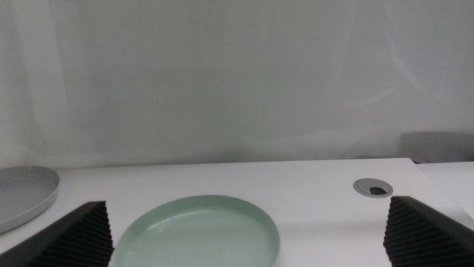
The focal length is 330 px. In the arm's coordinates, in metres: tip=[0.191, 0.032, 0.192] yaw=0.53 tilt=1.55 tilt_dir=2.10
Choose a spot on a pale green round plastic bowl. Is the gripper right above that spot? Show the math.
Pale green round plastic bowl: at (198, 231)
Going straight down, the gripper lands: below the image
Error right in the image ≈ -0.052 m
Error up in the image ≈ 0.251 m
Image right, in the arm's axes = (cos(yaw), sin(yaw)) = (cos(0.53), sin(0.53)) = (0.863, 0.506)
Image up, in the arm's axes = (-sin(yaw), cos(yaw)) = (-0.506, 0.863)
Move = error right * image right + error up * image up = -0.052 * (0.863, 0.506) + 0.251 * (-0.506, 0.863) = (-0.172, 0.190) m
New position = tip + move = (0.191, 0.032) + (-0.172, 0.190) = (0.019, 0.222) m
Length of the move = sqrt((-0.172)^2 + 0.190^2) = 0.256 m
Lined up (within 0.02 m)? 0.256 >= 0.02, so no
